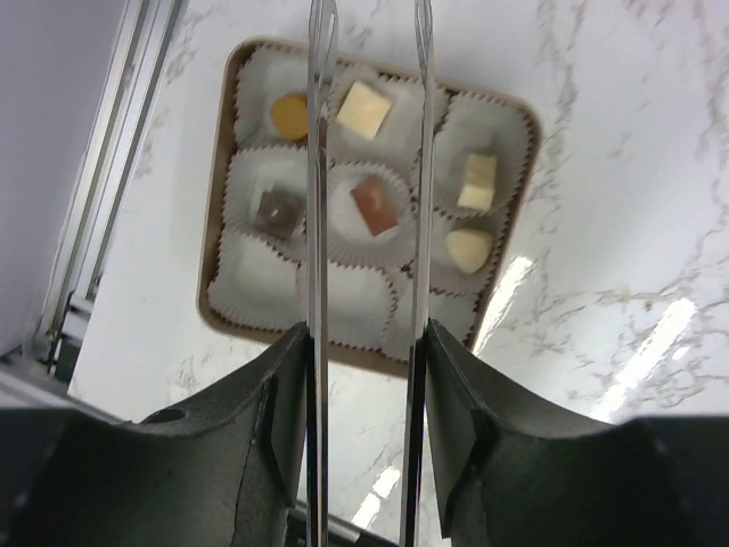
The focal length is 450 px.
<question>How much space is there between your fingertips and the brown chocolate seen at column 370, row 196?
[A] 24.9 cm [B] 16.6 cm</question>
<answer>B</answer>
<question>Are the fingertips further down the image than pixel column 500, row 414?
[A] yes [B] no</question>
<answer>B</answer>
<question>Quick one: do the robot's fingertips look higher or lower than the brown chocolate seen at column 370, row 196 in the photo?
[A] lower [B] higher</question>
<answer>A</answer>
